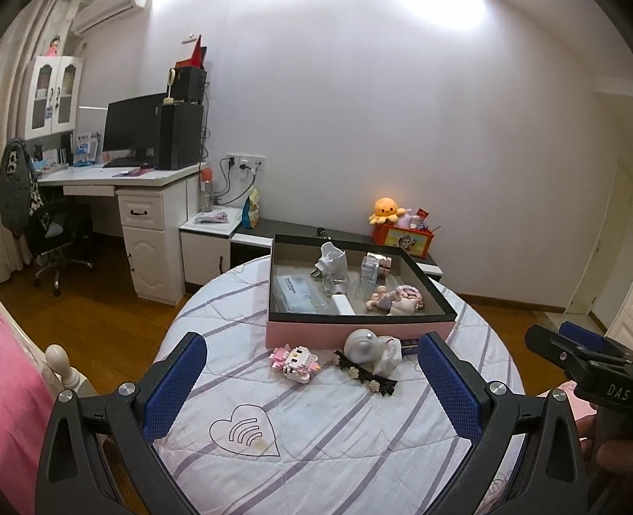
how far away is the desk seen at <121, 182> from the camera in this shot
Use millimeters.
927 mm.
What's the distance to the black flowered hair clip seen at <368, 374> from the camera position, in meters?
0.280 m.
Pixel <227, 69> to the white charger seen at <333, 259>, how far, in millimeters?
1440 mm.
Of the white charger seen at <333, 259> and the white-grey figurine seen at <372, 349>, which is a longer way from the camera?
The white charger.
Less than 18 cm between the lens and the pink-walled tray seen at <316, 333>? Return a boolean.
False
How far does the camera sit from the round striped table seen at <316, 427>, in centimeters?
21.5 cm.
